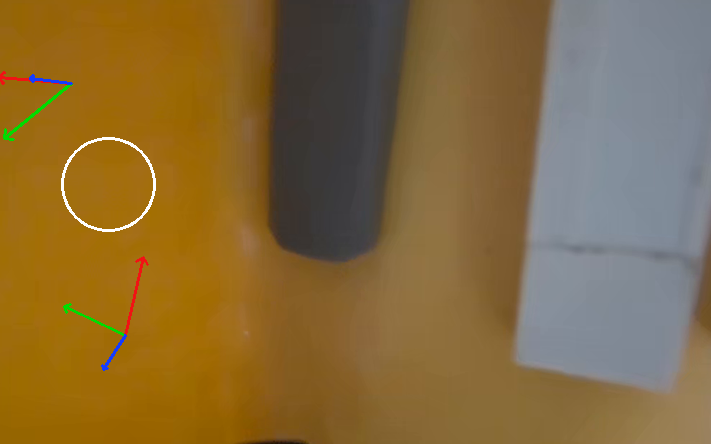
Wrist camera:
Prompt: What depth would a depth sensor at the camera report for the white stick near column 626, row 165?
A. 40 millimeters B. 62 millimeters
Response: B

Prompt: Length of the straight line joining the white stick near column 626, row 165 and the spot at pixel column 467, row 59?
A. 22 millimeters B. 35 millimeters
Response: A

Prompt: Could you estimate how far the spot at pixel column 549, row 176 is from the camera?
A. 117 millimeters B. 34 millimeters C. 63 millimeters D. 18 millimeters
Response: C

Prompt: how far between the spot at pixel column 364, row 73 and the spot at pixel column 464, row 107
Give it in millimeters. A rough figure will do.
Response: 14 millimeters

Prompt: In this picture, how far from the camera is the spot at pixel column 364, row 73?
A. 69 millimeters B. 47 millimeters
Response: A

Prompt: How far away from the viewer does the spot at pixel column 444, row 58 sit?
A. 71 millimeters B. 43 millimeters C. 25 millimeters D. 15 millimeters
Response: A

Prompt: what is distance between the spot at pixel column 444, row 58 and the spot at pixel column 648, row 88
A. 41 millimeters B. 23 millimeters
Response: B

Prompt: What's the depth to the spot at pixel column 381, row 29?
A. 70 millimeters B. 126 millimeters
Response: A

